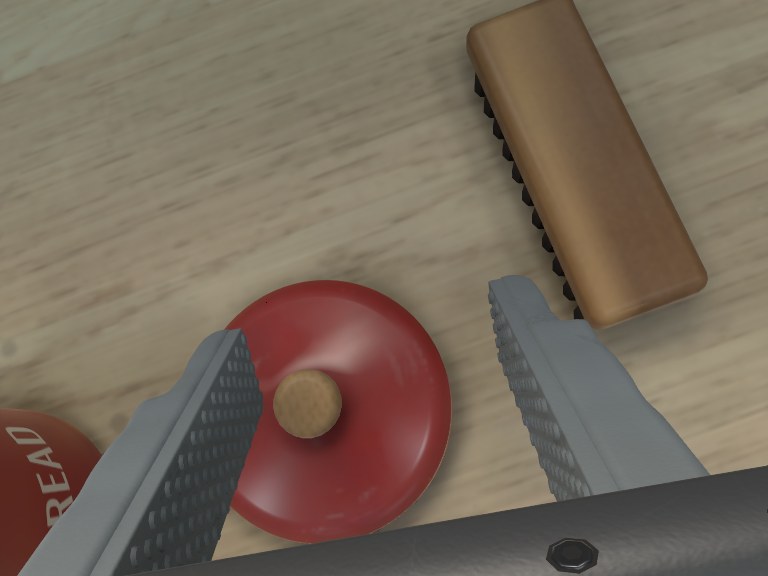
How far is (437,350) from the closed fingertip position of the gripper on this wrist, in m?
0.058

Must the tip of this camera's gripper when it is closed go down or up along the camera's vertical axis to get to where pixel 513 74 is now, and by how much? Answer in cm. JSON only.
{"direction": "up", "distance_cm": 8.8}

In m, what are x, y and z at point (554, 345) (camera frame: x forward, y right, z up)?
(0.133, 0.033, -0.011)

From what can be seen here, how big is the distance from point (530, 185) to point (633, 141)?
1.42 inches

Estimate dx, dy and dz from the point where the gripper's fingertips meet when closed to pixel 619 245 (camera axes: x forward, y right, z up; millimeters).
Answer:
(36, 78, 29)

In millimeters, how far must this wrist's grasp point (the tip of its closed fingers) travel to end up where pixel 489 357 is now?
80

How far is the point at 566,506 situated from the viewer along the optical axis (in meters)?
0.072

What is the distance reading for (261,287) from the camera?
0.266m

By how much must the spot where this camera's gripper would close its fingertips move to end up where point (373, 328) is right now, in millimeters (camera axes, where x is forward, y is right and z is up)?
(51, -1, 1)

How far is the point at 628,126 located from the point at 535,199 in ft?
0.126

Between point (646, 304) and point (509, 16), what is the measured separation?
0.110 meters

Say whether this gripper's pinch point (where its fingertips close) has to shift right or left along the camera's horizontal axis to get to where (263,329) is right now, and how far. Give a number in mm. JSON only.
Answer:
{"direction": "left", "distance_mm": 39}

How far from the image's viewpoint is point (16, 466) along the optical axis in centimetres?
20.2

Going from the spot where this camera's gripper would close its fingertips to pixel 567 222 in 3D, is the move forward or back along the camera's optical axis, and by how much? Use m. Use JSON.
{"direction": "forward", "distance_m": 0.039}

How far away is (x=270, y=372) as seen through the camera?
9.18 inches

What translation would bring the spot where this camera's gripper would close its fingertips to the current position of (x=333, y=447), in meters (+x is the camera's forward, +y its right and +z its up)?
(0.040, -0.013, -0.037)

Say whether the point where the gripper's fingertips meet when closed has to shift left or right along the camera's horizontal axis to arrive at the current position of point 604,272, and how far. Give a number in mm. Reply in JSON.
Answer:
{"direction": "right", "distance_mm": 73}

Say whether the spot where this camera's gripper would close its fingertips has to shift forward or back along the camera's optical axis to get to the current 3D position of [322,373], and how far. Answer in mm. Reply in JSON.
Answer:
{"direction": "forward", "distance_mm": 31}

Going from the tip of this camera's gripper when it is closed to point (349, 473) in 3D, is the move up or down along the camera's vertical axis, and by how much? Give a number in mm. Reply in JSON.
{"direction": "down", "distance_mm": 45}

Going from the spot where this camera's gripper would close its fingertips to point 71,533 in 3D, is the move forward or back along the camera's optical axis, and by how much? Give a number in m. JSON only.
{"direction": "back", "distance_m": 0.081}
